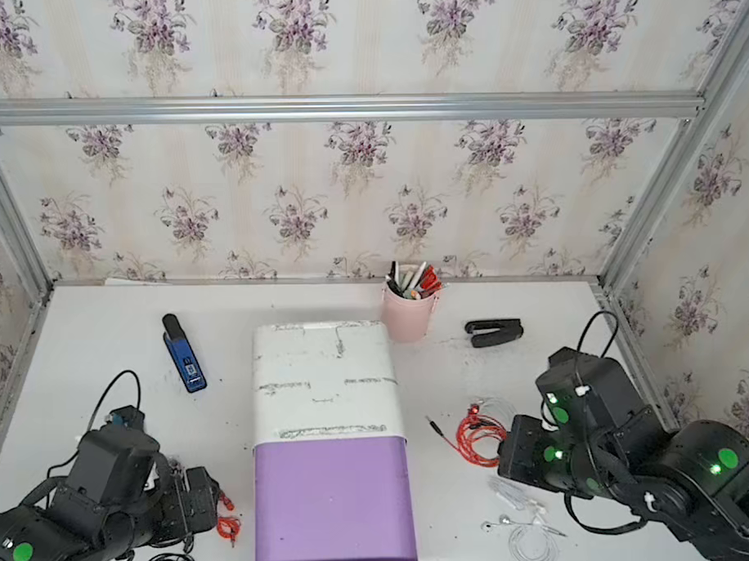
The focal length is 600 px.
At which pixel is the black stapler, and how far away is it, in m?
(504, 329), 1.130 m
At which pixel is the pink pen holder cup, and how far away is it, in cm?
(411, 294), 104.3 cm
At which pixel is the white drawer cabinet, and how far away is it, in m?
(307, 379), 0.797 m
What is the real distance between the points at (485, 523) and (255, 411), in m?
0.396
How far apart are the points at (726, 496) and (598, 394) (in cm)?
10.8
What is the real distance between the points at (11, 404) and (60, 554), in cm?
72.9
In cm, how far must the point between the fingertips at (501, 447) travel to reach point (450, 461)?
6.2
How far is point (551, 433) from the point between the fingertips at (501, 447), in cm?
11.4
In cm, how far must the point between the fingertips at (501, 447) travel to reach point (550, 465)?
13.0
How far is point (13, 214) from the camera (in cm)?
110.5
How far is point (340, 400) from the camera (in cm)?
77.8
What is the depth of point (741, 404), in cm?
93.5
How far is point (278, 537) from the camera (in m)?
0.759
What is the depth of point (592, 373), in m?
0.485
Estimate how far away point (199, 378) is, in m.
1.055
